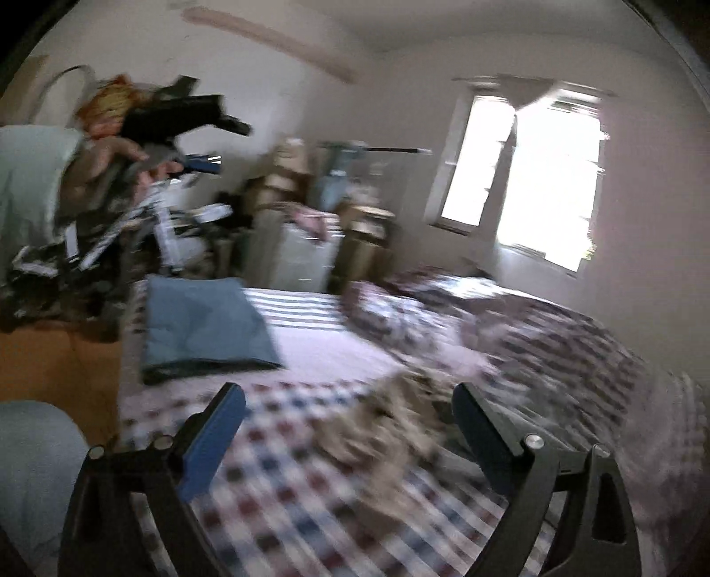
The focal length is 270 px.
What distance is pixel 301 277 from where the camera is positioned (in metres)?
1.455

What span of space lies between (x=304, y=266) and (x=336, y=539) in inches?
52.48

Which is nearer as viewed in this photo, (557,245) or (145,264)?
(557,245)

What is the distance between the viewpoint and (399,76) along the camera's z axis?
1.661 meters

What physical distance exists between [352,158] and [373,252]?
680 mm

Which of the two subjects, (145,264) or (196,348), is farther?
(145,264)

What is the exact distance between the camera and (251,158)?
5.646ft

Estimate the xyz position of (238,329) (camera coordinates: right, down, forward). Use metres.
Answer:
(-0.229, 0.044, 0.526)

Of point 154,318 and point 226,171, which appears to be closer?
point 154,318

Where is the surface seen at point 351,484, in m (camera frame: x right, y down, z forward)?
(0.002, 0.226, 0.296)

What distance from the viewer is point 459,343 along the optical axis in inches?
32.30

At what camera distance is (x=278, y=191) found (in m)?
1.553

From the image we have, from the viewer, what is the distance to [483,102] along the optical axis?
4.298 feet

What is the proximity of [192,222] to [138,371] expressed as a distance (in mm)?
1287

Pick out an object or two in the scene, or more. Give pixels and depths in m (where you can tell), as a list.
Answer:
- window [532, 177]
- checked bed [310, 479]: 0.288 m

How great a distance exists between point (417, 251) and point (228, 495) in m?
1.598

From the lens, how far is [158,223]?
1.171 metres

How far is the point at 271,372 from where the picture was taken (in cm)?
47.9
